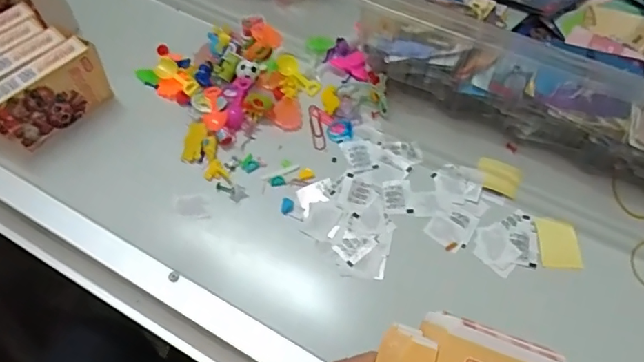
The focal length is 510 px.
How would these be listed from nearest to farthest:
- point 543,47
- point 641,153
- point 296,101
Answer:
1. point 641,153
2. point 543,47
3. point 296,101

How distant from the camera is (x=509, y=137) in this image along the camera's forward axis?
45.3 centimetres

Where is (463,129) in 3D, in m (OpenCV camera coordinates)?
(0.130, -0.048, 0.466)

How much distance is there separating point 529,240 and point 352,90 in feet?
0.679

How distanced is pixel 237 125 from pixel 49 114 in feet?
0.536

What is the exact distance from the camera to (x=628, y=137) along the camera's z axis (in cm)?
39.2

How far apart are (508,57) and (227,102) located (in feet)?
0.821

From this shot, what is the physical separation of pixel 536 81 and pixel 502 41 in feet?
0.146

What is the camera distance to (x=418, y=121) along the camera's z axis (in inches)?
18.54

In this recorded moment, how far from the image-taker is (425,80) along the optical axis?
45.4 cm

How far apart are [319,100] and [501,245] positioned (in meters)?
0.209

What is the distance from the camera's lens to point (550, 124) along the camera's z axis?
42.6cm

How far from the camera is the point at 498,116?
0.448m

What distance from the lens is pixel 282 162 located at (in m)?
0.452

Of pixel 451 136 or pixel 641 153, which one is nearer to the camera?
pixel 641 153

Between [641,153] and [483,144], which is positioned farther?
[483,144]

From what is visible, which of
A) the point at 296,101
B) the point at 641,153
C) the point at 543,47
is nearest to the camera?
the point at 641,153

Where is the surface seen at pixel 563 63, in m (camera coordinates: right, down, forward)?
(0.202, -0.098, 0.427)

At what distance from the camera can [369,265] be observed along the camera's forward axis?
0.403 meters

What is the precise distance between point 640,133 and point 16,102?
493 millimetres

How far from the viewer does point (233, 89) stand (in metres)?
0.481

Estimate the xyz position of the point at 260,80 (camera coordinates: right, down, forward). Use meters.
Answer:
(-0.059, -0.096, 0.487)
